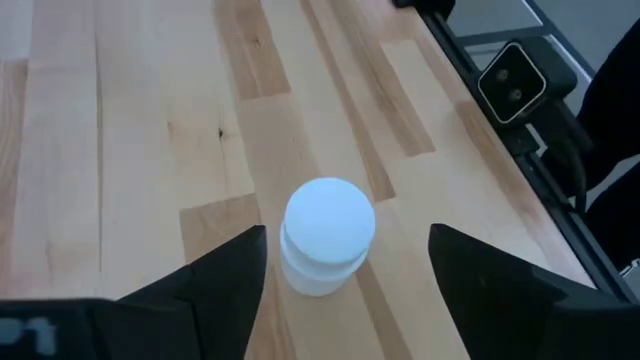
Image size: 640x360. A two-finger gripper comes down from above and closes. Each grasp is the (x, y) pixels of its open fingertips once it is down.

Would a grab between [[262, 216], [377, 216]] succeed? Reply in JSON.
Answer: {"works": true}

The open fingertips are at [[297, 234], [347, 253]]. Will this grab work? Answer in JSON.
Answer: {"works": false, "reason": "too_narrow"}

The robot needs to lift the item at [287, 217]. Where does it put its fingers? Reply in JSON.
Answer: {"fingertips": [[263, 222], [382, 265]]}

